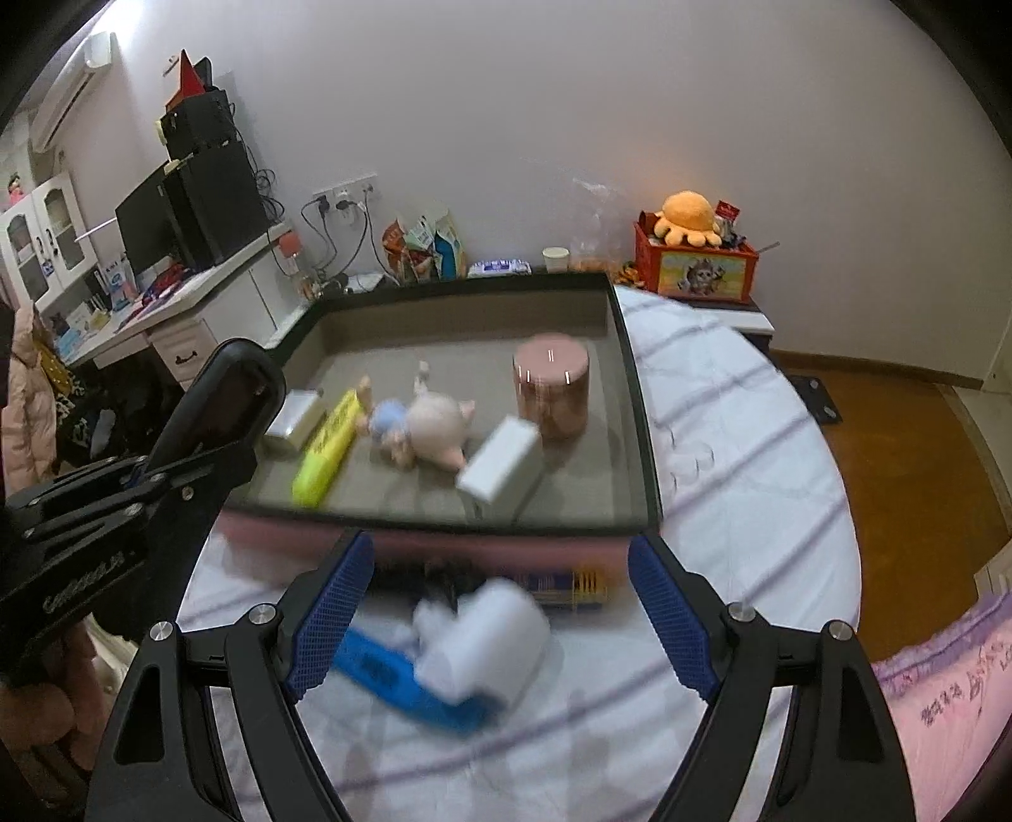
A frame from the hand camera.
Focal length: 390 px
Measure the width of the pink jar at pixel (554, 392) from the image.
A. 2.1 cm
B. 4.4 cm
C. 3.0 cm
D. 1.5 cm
B. 4.4 cm

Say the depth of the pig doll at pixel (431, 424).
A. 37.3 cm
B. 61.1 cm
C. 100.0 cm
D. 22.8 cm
D. 22.8 cm

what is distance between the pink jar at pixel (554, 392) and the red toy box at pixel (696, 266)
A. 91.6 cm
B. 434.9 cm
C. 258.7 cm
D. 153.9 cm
A. 91.6 cm

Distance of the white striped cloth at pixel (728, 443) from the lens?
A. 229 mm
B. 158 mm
A. 229 mm

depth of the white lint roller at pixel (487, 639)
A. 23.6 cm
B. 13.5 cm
B. 13.5 cm

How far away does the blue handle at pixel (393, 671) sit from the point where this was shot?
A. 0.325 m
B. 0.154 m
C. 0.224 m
B. 0.154 m

